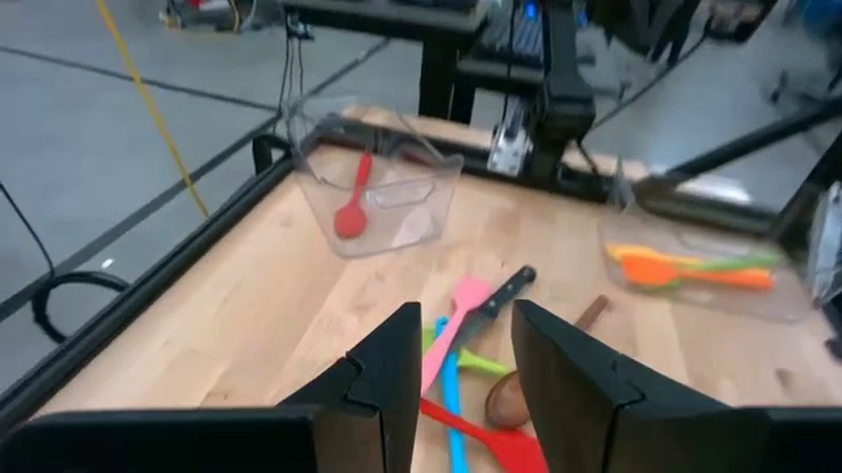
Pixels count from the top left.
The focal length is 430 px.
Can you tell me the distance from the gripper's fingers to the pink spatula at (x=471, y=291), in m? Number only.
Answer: 0.369
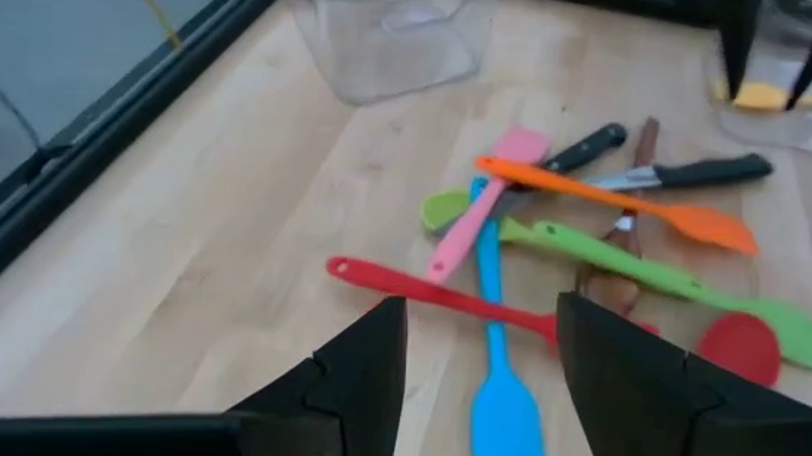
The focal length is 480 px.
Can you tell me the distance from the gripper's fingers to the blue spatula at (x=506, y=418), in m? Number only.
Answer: 0.182
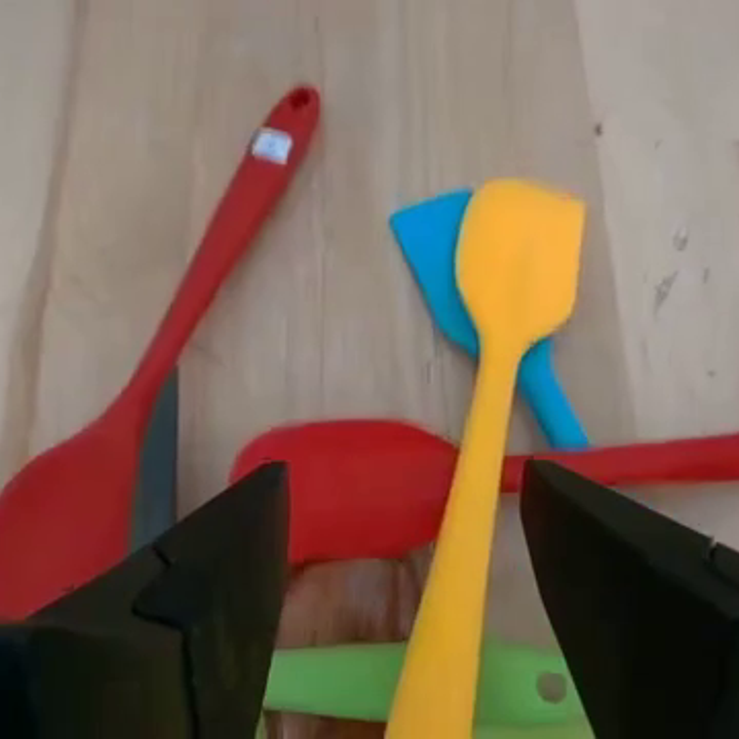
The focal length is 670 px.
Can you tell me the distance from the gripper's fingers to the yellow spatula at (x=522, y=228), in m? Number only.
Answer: 0.129
